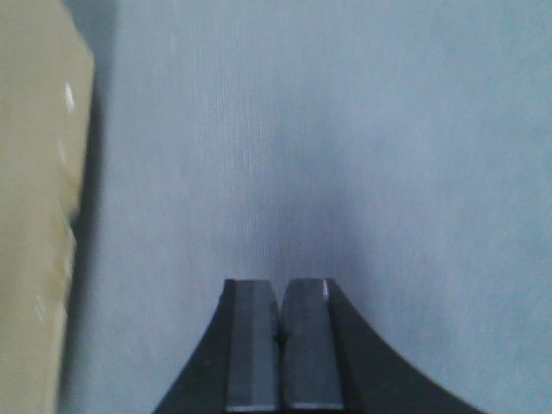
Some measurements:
point x=430, y=83 depth (from camera): 0.361 metres
point x=318, y=297 depth: 0.102 metres
point x=178, y=21/point x=308, y=331 closer to camera: point x=308, y=331
foreground pick, point x=323, y=84 vs point x=392, y=394: point x=392, y=394
camera range to point x=420, y=113: 0.353 metres
